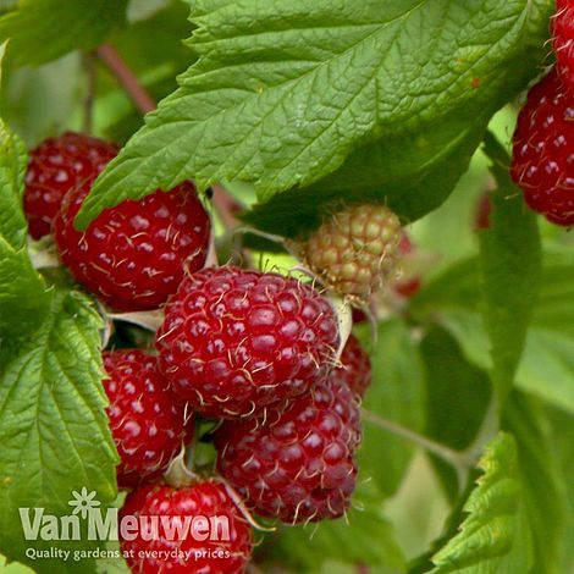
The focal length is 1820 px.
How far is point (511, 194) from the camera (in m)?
0.258
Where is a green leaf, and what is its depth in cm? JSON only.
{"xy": [508, 270], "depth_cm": 26.5}
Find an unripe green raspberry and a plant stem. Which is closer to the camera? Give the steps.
Unripe green raspberry: at (354, 250), depth ≈ 23.4 cm
Plant stem: at (423, 442), depth ≈ 28.7 cm
Compare the depths: 23.4 < 28.7
Closer: unripe green raspberry
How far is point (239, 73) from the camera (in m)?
0.225
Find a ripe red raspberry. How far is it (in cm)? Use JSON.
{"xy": [244, 340], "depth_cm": 22.4}
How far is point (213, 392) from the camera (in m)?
0.224
